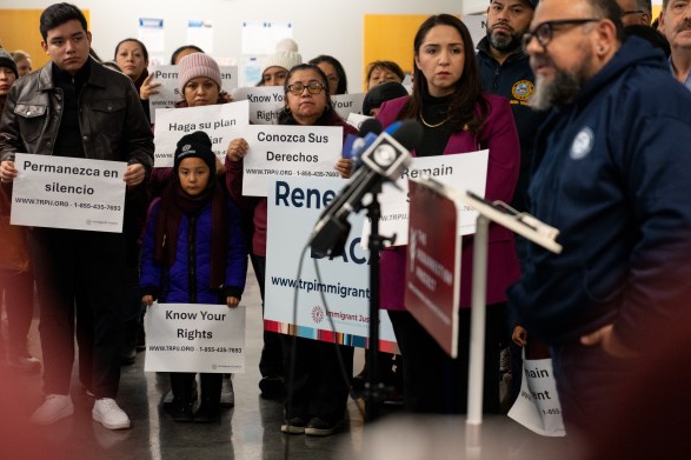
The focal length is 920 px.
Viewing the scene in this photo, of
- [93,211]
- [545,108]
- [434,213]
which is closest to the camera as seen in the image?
[434,213]

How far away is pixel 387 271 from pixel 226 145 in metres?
1.76

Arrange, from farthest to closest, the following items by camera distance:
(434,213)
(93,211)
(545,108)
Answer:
1. (93,211)
2. (545,108)
3. (434,213)

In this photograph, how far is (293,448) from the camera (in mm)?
4386

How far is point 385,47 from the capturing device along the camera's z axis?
13497mm

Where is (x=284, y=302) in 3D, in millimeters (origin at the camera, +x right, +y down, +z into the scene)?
(-297, 354, 4464)

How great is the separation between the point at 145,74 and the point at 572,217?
4934 millimetres

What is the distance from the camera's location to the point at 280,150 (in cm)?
460

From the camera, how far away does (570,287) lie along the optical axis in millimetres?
2322

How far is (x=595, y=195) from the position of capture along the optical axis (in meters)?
2.29

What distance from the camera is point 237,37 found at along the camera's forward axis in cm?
1312

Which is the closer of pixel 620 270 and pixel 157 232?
pixel 620 270

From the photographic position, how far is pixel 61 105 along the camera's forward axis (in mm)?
4515

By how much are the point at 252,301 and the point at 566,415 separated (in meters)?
5.80

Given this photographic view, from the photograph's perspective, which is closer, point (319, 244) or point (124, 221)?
point (319, 244)

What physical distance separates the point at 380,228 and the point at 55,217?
1.88 metres

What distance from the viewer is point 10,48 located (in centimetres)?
1289

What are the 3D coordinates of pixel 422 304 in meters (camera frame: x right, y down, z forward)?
(0.19, 0.18, 2.25)

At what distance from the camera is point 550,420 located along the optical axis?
13.0ft

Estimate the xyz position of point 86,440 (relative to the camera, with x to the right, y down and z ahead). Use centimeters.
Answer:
(-127, 103, 450)

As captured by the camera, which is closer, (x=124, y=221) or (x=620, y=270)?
(x=620, y=270)

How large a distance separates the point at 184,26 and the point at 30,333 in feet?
24.1

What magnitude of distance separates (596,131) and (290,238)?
89.7 inches
